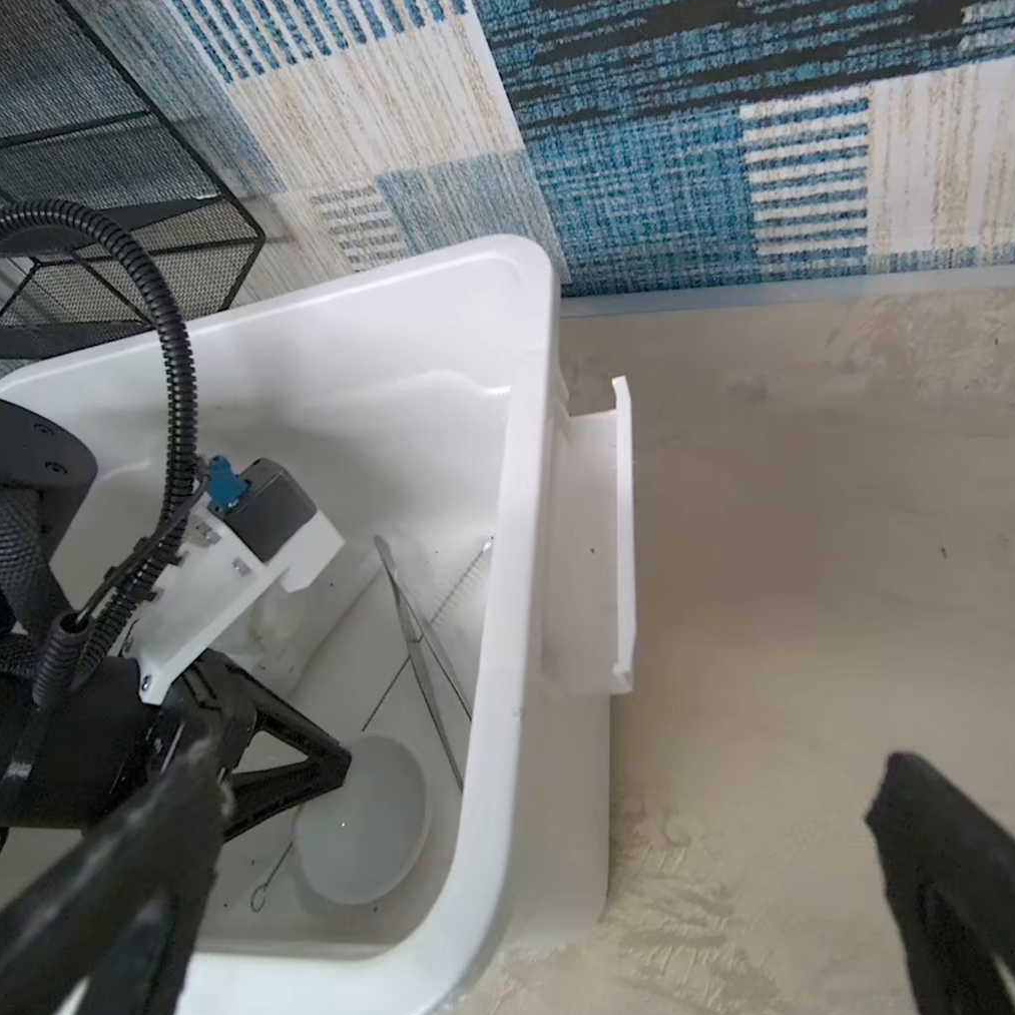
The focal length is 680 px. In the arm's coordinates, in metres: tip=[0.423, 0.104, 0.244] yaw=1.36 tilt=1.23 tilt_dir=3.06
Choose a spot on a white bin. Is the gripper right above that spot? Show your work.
White bin: pixel (390, 377)
Where the gripper would land: (749, 975)
Gap right in the picture ≈ -0.105 m
Gap up in the picture ≈ 0.201 m
Picture right, in the arm's axes = (cos(yaw), sin(yaw)) = (cos(1.36), sin(1.36)) = (0.209, 0.978)
Picture up, in the arm's axes = (-sin(yaw), cos(yaw)) = (-0.978, 0.209)
Move = gap right · picture right + gap up · picture up = -0.105 · (0.209, 0.978) + 0.201 · (-0.978, 0.209) = (-0.219, -0.061) m
New position = tip + move = (0.423, 0.104) + (-0.219, -0.061) = (0.204, 0.043) m
Distance to move = √((-0.219)² + (-0.061)²) = 0.227 m
Lined up (within 0.02 m)? 0.227 ≥ 0.02, so no
